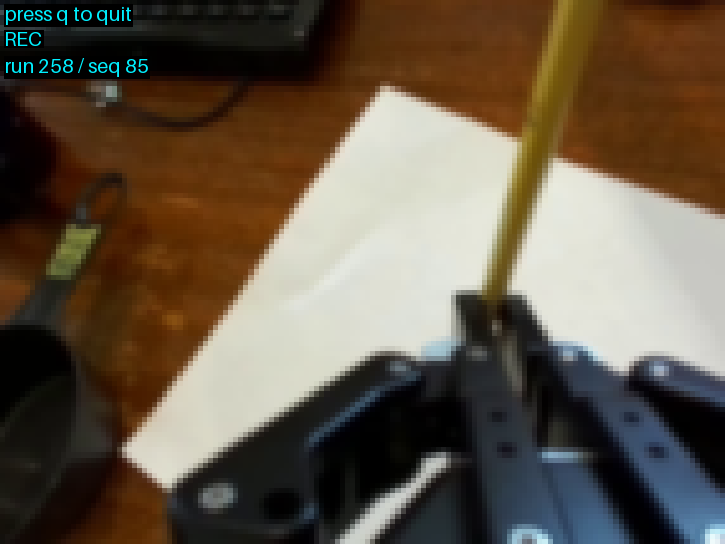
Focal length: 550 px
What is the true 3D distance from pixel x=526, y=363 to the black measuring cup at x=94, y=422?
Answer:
About 17.6 cm
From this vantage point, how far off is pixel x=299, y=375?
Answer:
About 24.5 cm
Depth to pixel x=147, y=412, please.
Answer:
About 25.3 cm
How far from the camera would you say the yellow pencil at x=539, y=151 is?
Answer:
About 10.8 cm
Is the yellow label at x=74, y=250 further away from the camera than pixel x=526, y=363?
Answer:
Yes
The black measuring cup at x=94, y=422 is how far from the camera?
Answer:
About 22.6 cm
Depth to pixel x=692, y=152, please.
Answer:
About 25.0 cm
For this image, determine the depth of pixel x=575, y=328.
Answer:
About 22.7 cm
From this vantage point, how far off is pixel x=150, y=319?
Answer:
About 27.4 cm
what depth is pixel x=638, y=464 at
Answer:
About 8.3 cm
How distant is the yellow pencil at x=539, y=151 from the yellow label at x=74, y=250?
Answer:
About 21.8 cm
